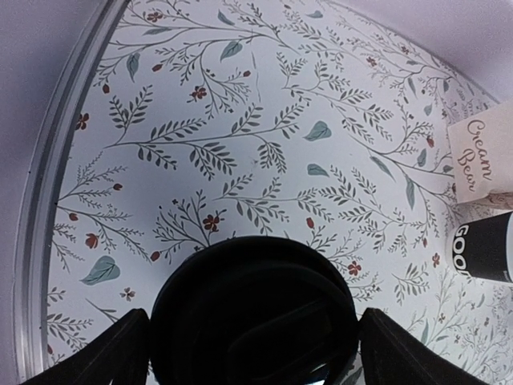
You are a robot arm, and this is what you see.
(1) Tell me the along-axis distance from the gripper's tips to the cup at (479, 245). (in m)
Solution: The cup at (479, 245) is 0.114m ahead.
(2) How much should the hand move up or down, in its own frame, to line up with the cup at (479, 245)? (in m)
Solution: It's 0.065m down.
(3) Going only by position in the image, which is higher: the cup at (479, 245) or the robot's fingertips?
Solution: In the image, the cup at (479, 245) appears higher than the robot's fingertips.
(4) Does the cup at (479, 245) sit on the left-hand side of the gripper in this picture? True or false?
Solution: false
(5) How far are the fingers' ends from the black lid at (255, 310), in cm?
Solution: Looks like 0.7cm.
